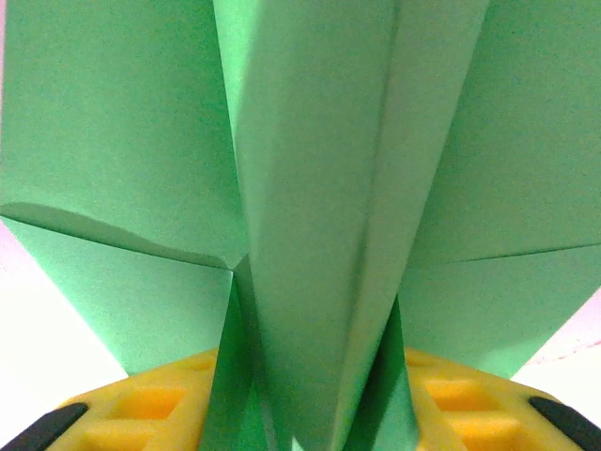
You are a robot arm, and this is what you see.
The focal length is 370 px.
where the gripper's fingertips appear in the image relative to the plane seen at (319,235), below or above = Below.
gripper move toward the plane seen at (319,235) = Right: 0.2 centimeters; up: 4.1 centimeters; back: 1.0 centimeters.
